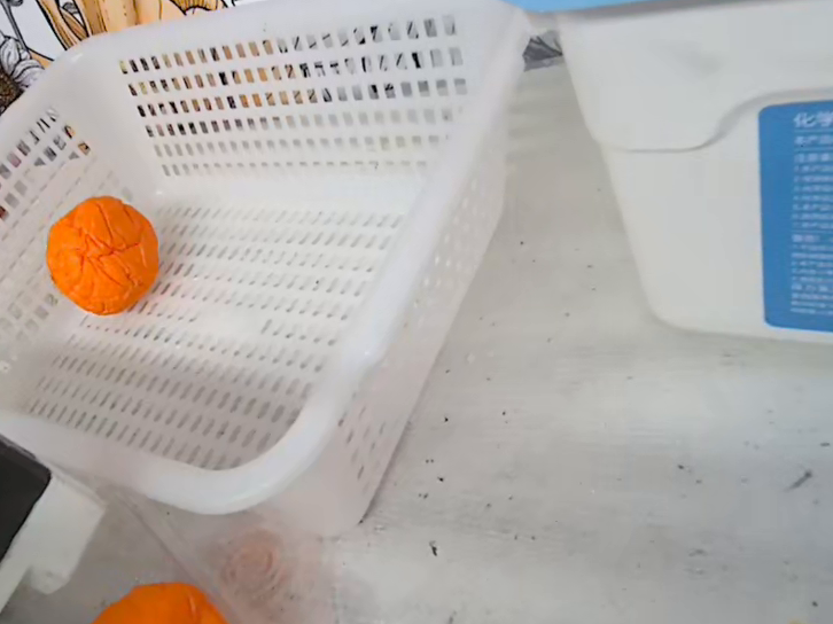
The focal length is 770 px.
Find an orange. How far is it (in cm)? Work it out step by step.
Position in the image: (101, 255)
Edge pixels: (64, 295), (143, 216)
Apparent size = √((143 - 64)² + (295 - 216)²) = 112 px
Actual size ≈ 6.6 cm
Distance from the camera = focal length × actual size / apparent size = 770 × 6.6 / 112 = 45.4 cm
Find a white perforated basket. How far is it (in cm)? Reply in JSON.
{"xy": [300, 125], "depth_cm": 47.2}
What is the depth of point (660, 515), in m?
0.285
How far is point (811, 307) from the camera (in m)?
0.278
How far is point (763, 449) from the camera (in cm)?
28.3
